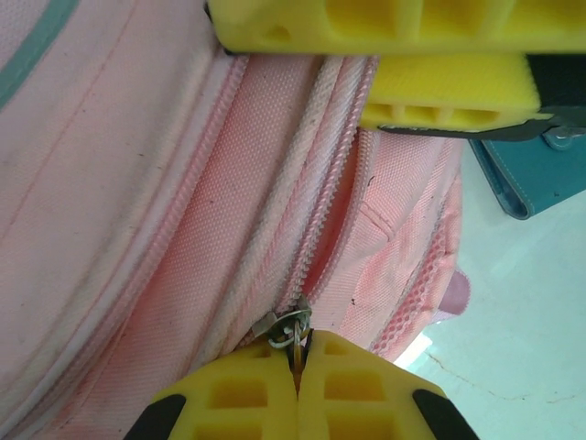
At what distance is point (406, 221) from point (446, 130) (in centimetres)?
4.1

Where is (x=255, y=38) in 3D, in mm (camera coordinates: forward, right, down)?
(64, -7, -32)

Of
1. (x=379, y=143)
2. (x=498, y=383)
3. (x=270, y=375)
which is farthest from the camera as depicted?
(x=498, y=383)

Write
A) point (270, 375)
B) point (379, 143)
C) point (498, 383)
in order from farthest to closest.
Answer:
1. point (498, 383)
2. point (379, 143)
3. point (270, 375)

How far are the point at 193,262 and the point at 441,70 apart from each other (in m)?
0.067

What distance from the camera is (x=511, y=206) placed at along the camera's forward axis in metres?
0.250

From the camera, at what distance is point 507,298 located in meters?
0.242

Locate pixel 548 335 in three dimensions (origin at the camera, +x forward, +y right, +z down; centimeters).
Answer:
(24.3, 17.3, 7.9)

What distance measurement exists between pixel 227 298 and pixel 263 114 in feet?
0.131

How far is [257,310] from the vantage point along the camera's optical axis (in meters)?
0.079

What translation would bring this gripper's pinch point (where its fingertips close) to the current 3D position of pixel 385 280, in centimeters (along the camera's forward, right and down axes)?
(3.7, 3.2, -1.3)

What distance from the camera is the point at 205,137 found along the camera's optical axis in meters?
0.077

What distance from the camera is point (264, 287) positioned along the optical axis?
0.256 ft

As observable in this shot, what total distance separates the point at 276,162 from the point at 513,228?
0.781 feet

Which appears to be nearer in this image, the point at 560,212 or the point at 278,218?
the point at 278,218

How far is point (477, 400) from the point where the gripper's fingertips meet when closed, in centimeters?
19.4

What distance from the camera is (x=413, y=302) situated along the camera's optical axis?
15.2 centimetres

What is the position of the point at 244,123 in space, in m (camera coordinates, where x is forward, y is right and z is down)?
(0.077, -0.011, -0.021)

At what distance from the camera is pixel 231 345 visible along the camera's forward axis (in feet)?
0.259

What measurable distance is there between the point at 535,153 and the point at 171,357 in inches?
10.61

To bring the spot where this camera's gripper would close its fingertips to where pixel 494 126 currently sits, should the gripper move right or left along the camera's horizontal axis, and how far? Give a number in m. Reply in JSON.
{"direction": "right", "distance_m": 0.045}

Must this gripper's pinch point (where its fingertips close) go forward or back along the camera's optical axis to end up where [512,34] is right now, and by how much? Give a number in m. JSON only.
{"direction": "back", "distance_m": 0.042}

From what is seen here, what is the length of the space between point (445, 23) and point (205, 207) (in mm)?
56

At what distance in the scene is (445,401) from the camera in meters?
0.060

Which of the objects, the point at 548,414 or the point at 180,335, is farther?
the point at 548,414

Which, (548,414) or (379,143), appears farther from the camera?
(548,414)

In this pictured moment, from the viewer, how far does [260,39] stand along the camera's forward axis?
0.064m
